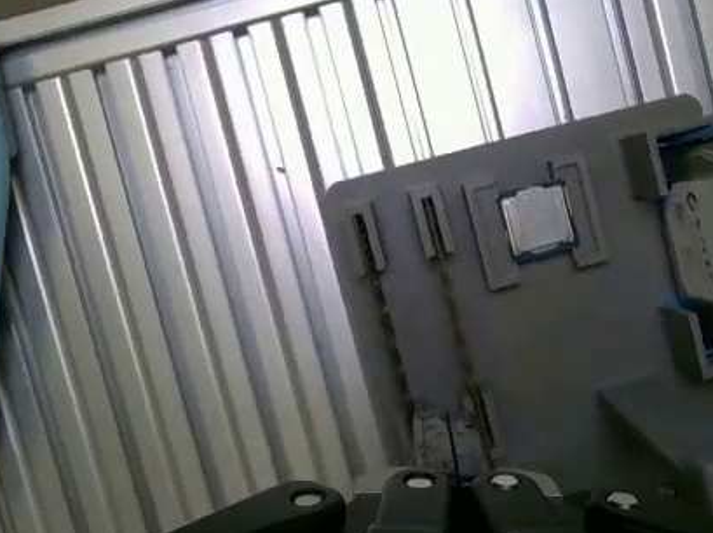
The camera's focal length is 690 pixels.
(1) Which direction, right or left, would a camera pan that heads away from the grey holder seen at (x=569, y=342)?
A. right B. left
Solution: B. left
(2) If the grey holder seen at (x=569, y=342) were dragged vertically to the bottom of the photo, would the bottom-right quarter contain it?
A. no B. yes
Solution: B. yes
